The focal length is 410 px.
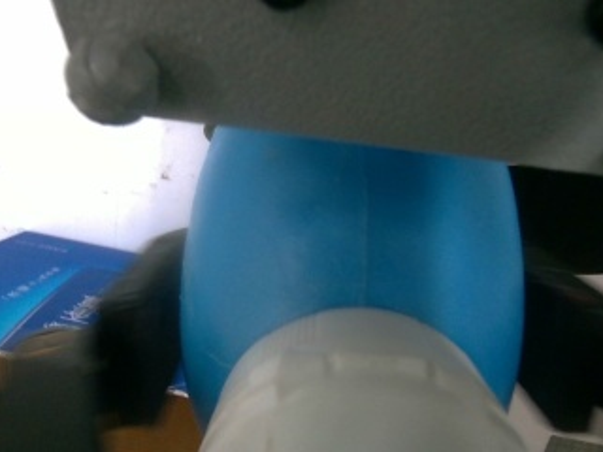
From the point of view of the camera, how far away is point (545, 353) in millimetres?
78

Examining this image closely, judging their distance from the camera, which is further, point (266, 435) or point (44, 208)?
point (44, 208)

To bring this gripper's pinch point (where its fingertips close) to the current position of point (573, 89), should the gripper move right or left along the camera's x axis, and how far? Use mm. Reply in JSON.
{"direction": "right", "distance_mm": 18}

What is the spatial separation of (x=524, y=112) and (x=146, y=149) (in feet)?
1.123

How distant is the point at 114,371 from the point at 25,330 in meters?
0.222

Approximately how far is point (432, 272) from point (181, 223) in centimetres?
31.9

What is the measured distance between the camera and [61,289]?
29.0 cm

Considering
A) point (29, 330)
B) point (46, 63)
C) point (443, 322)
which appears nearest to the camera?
point (443, 322)

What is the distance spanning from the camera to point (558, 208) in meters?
0.473

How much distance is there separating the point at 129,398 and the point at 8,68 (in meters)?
0.373

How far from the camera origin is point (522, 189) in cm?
49.2

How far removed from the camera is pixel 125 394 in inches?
2.69

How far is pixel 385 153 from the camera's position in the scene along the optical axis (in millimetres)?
68

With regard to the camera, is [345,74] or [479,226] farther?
[479,226]

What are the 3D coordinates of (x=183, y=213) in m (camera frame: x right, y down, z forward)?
(-0.104, -0.011, 0.356)

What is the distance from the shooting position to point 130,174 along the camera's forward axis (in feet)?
1.146

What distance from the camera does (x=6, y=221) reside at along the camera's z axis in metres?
0.369

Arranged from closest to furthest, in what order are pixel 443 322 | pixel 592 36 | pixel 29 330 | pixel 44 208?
pixel 592 36 < pixel 443 322 < pixel 29 330 < pixel 44 208

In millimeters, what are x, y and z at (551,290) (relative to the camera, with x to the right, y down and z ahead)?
(47, 12, 78)

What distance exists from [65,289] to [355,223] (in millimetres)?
292

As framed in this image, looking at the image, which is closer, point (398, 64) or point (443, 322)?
point (398, 64)

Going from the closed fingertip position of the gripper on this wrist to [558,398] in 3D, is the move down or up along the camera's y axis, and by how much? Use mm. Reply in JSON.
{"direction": "down", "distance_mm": 24}

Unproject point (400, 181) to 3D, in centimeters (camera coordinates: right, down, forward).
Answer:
(1.6, -0.7, 6.8)

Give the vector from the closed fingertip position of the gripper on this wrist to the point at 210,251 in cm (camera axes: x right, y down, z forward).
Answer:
(-2.4, -0.2, -3.9)

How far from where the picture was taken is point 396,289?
65mm

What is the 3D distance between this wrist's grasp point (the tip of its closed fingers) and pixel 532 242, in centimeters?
46.2

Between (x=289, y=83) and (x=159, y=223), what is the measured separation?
34.3cm
